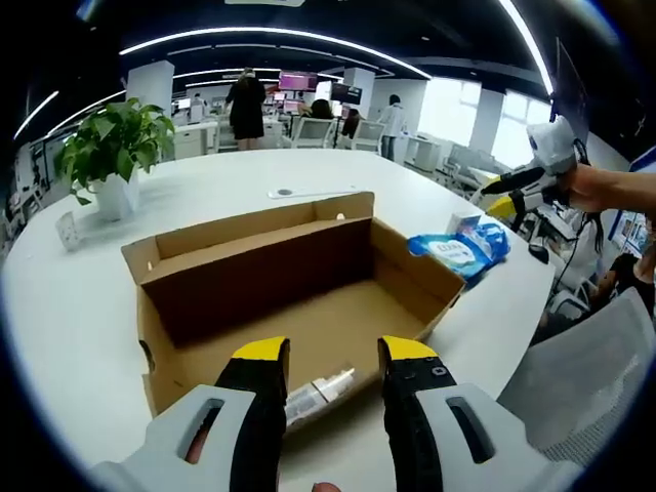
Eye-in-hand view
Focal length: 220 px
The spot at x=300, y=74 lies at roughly 2.56 meters from the camera.
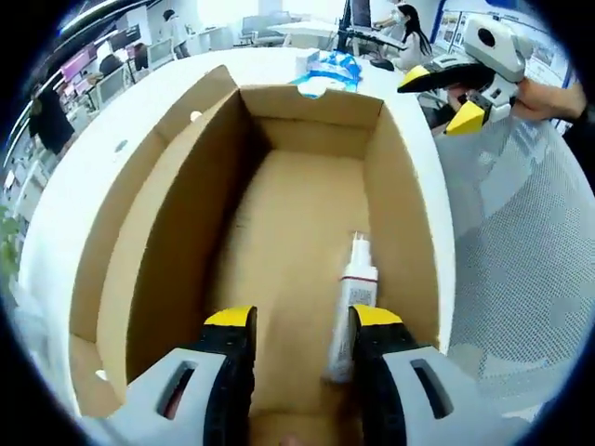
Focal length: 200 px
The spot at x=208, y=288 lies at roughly 0.16 meters from the camera.
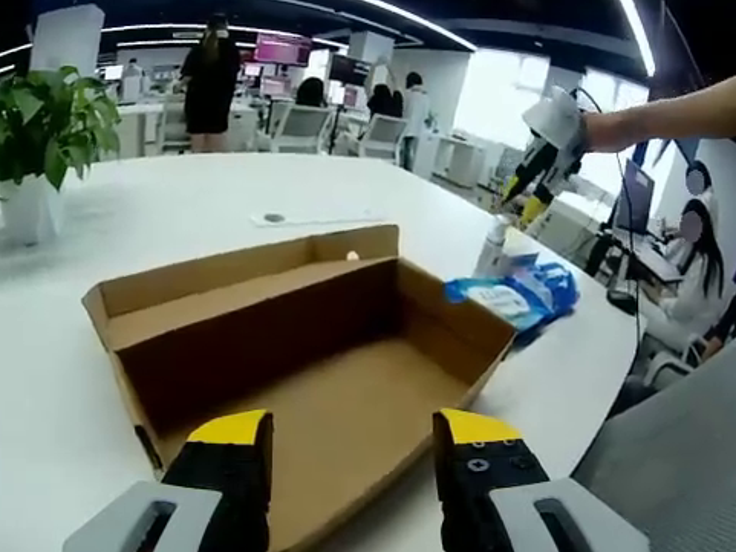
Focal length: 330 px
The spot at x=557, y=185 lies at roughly 0.38 meters from the camera.
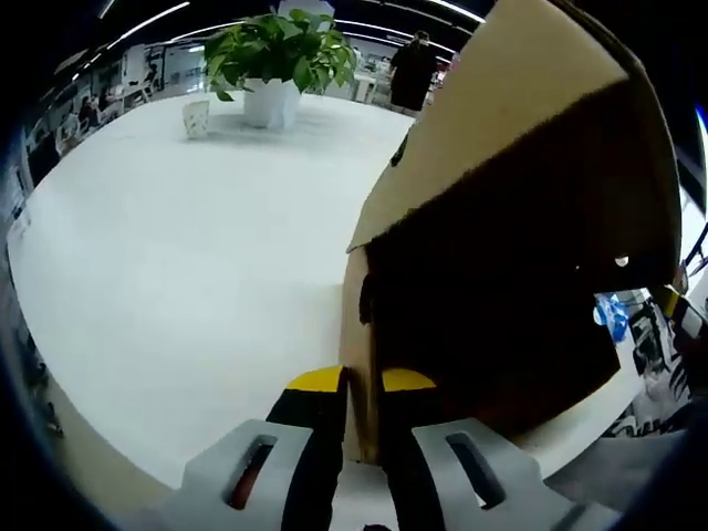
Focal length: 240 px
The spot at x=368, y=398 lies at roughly 0.08 meters from the camera.
